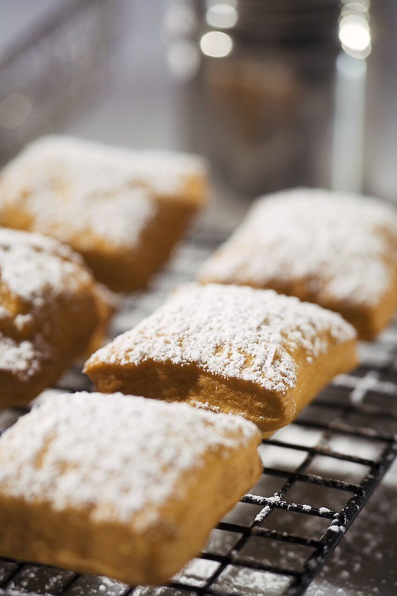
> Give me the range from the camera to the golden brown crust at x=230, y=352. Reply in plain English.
It's 13 inches away.
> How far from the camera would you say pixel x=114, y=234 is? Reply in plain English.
I'd estimate 17 inches.
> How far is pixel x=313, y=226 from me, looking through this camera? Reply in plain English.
The camera is 16 inches from pixel x=313, y=226.
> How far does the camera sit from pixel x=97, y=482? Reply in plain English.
Roughly 11 inches from the viewpoint.
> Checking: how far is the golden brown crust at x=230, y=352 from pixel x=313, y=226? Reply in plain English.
Looks like 4 inches.
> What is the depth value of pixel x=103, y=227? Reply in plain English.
About 17 inches.
